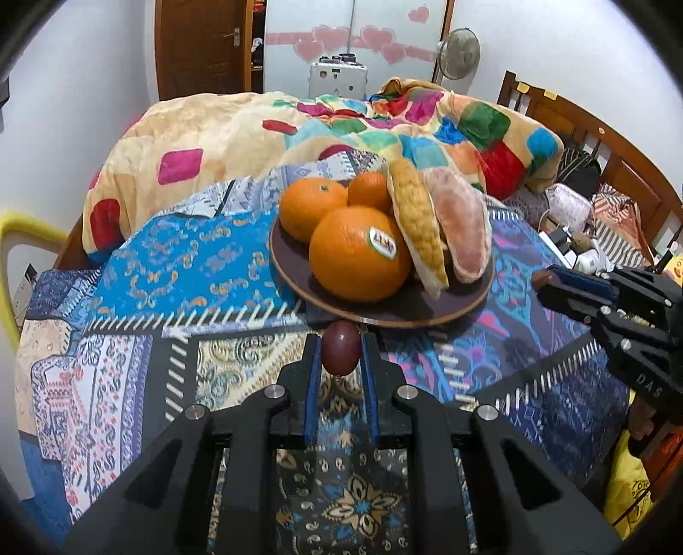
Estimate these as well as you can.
> Need depth of the spot at (241, 327) from the camera.
The depth is 16.8 cm.
> By what amount is the spot at (522, 240) deeper than the spot at (270, 375)?
About 11.8 cm.
> Does the spot at (311, 472) or the spot at (234, 297) sit farther from the camera?
The spot at (234, 297), by depth.
> what is distance of the spot at (158, 284) to the camera
Around 18.3 cm.
